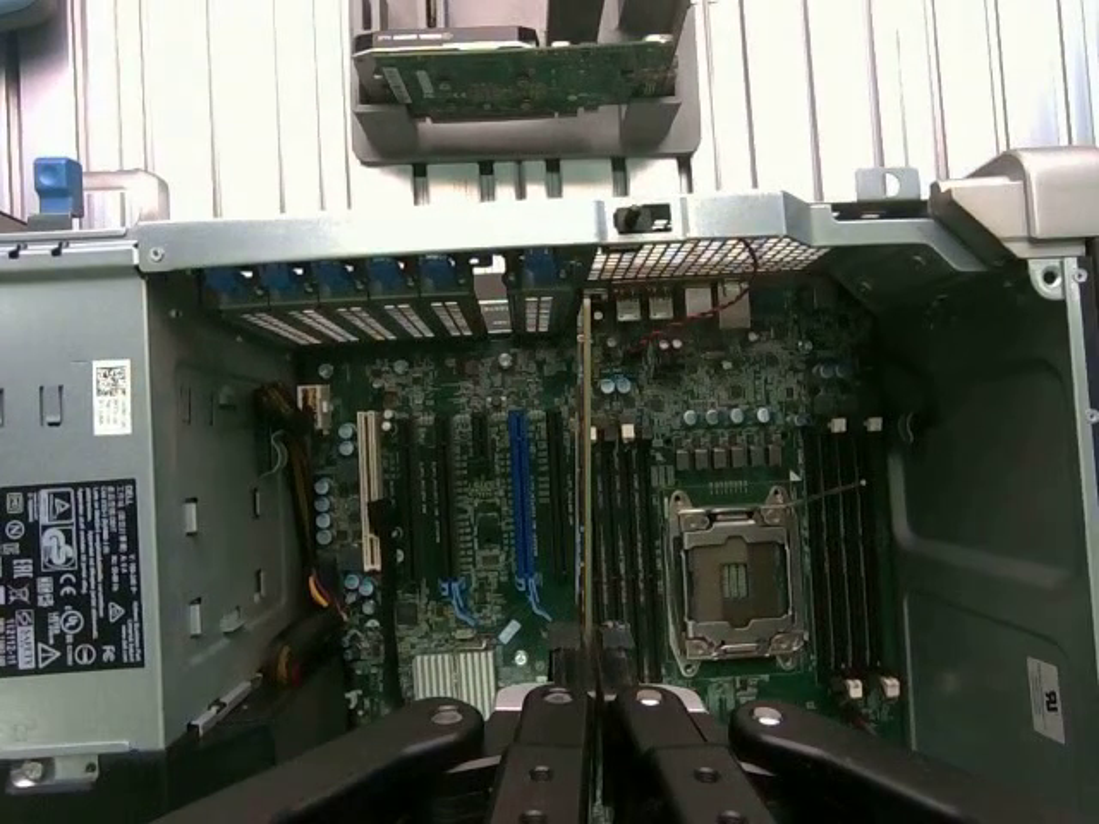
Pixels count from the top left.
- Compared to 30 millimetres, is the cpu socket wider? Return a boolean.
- True
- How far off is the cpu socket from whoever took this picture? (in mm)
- About 375 millimetres
